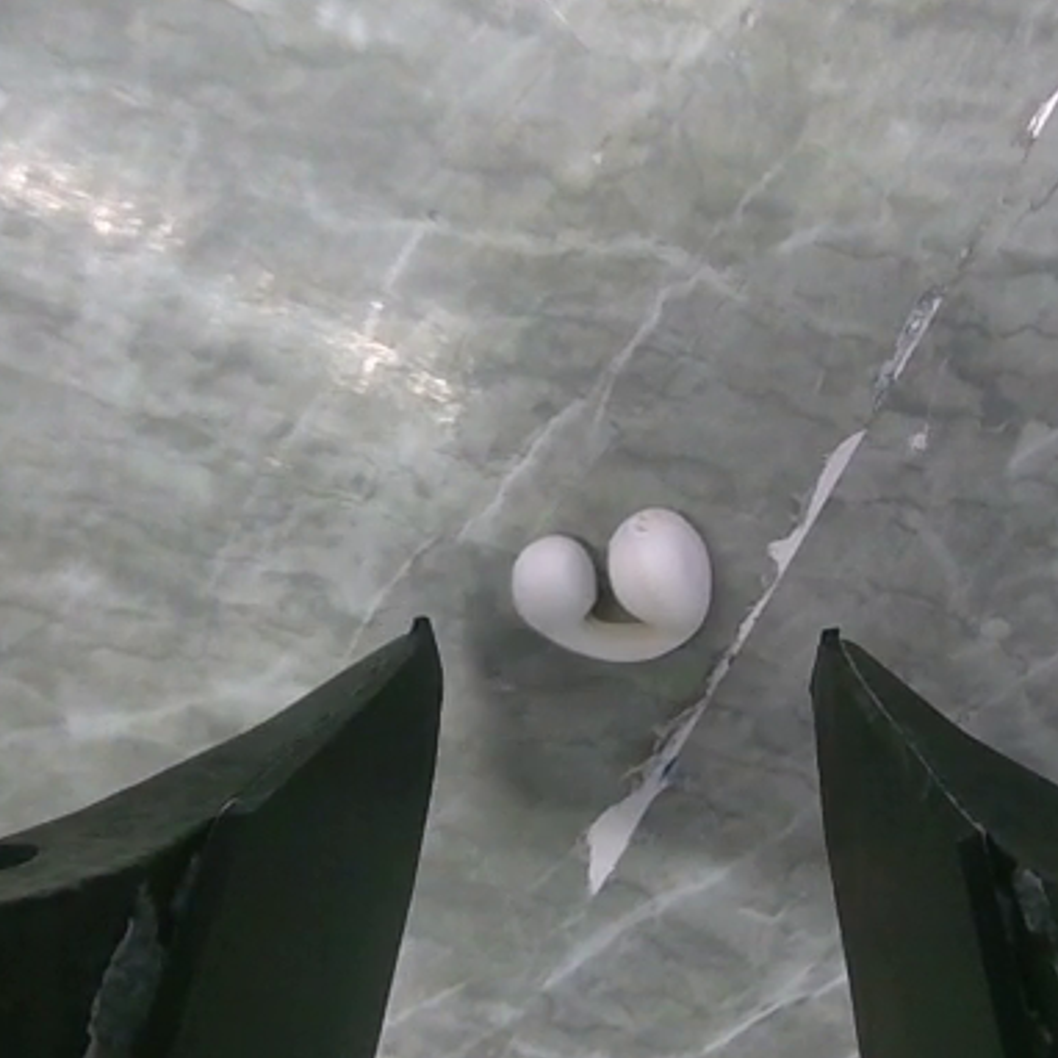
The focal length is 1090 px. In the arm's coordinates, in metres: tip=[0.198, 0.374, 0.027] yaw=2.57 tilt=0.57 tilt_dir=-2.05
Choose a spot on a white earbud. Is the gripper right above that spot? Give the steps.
White earbud: at (660, 574)
Going straight down, the gripper lands at: (630, 625)
Error right in the image ≈ 0.005 m
Error up in the image ≈ 0.009 m
Image right, in the arm's axes = (cos(yaw), sin(yaw)) = (cos(2.57), sin(2.57)) = (-0.841, 0.541)
Image up, in the arm's axes = (-sin(yaw), cos(yaw)) = (-0.541, -0.841)
Move = error right × image right + error up × image up = 0.005 × (-0.841, 0.541) + 0.009 × (-0.541, -0.841) = (-0.009, -0.005) m
New position = tip + move = (0.198, 0.374) + (-0.009, -0.005) = (0.189, 0.369) m
Distance to move = √((-0.009)² + (-0.005)²) = 0.010 m
Lined up (within 0.02 m)? 0.010 < 0.02, so yes
